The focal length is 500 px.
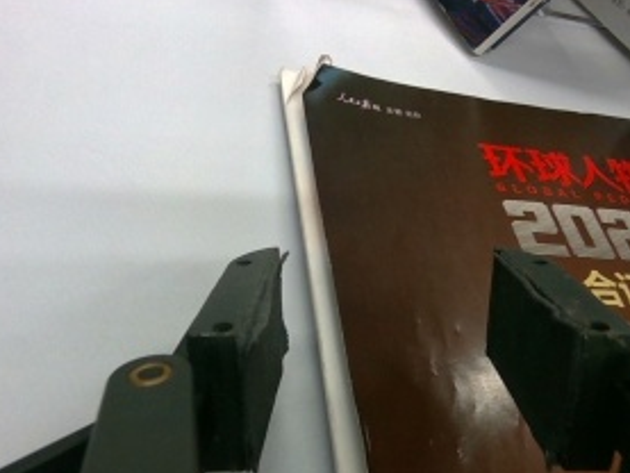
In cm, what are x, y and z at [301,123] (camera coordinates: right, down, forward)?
(-0.4, -3.6, 16.1)

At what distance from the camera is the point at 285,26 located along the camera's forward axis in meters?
0.21

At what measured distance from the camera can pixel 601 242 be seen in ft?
0.54

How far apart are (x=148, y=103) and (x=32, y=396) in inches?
3.72

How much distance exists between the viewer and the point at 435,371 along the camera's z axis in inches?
4.66

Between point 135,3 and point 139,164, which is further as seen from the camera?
point 135,3

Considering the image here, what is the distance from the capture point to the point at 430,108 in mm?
186

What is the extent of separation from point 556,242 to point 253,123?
4.22 inches

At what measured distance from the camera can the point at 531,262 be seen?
9.1 cm

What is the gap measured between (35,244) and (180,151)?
0.05 m

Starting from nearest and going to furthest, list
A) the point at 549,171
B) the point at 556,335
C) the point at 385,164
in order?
1. the point at 556,335
2. the point at 385,164
3. the point at 549,171

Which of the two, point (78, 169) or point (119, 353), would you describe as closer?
point (119, 353)

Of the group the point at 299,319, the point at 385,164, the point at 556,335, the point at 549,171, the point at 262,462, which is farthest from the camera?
the point at 549,171

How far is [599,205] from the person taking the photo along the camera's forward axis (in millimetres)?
175

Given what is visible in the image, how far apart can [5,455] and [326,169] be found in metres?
0.10

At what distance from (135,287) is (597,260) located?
141 millimetres

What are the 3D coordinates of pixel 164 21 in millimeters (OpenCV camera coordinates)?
(-55, -79, 188)

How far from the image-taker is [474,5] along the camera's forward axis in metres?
0.23

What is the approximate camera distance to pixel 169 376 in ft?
0.22

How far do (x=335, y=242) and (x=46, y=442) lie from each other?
0.08 m

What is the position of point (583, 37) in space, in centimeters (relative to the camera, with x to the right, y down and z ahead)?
(15.2, -11.3, 27.2)

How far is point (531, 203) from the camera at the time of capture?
16.6cm

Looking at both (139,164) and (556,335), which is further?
(139,164)
